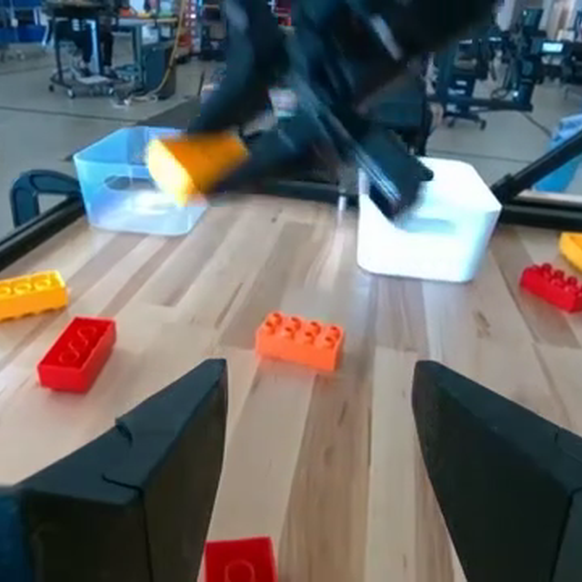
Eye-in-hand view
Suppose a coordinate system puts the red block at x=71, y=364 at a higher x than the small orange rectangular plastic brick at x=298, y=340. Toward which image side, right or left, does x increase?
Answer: Left
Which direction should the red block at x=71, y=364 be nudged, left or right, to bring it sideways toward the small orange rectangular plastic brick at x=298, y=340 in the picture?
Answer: Right
